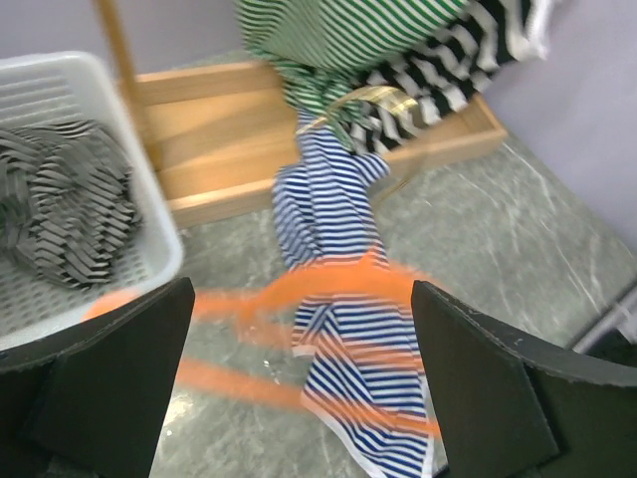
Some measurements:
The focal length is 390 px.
[request] Distance of pixel x=22, y=74 relative to pixel x=171, y=79?
A. 0.180 m
B. 0.381 m
[reply] A
[request] Please tell me the depth of pixel x=80, y=311 as seen from the camera.
A. 0.652 m
B. 0.192 m
C. 0.354 m
D. 0.104 m
[reply] C
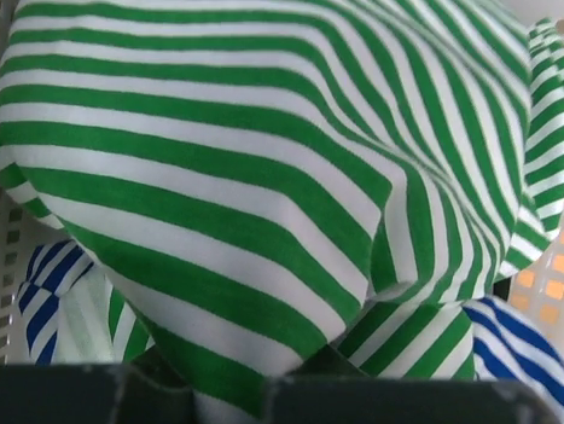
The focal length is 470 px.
[request] Distance of pixel x=265, y=318 relative to pixel x=160, y=166?
A. 0.035 m
B. 0.077 m
[reply] A
[request] Please tell me the depth of pixel x=513, y=160 as seen from the camera.
A. 0.128 m
B. 0.067 m
C. 0.243 m
D. 0.035 m
[reply] A
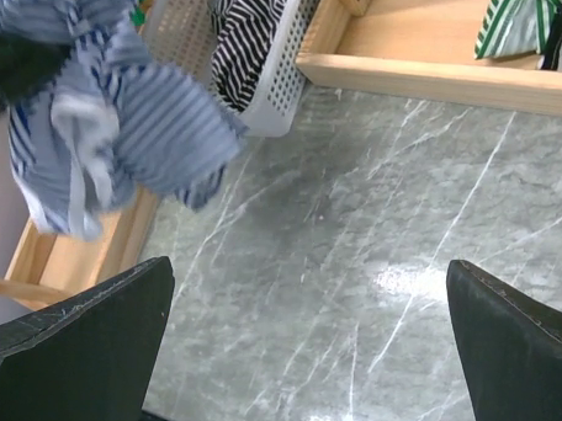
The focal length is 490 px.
[request] Distance of pixel x=58, y=22 relative to pixel x=377, y=238?
A. 0.242 m
B. 0.172 m
C. 0.339 m
D. 0.475 m
[reply] C
[request] Please tell me the depth of pixel x=377, y=238 as seen from the camera.
A. 0.113 m
B. 0.493 m
C. 0.236 m
[reply] B
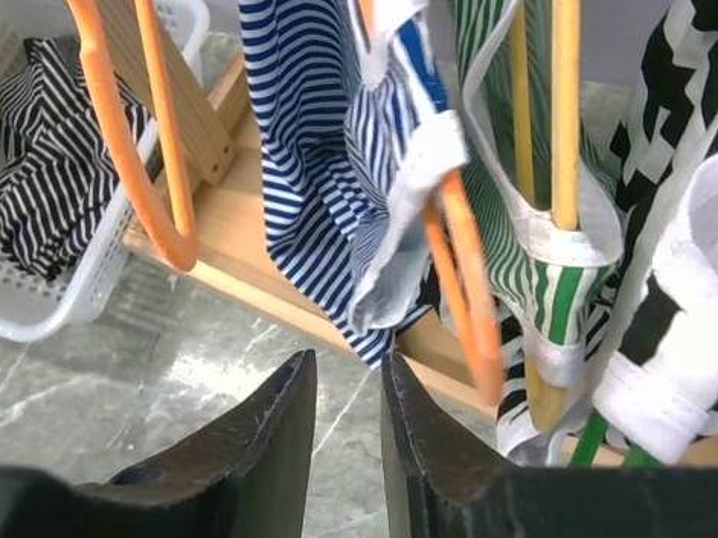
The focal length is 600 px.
[request] Distance of pixel x=86, y=400 relative to pixel x=104, y=368?
A. 0.023 m
B. 0.047 m
C. 0.066 m
D. 0.033 m
[reply] D
[request] Please tell me the depth of pixel x=104, y=368 as seen from the camera.
A. 0.977 m
B. 2.940 m
C. 1.695 m
D. 0.563 m
[reply] D
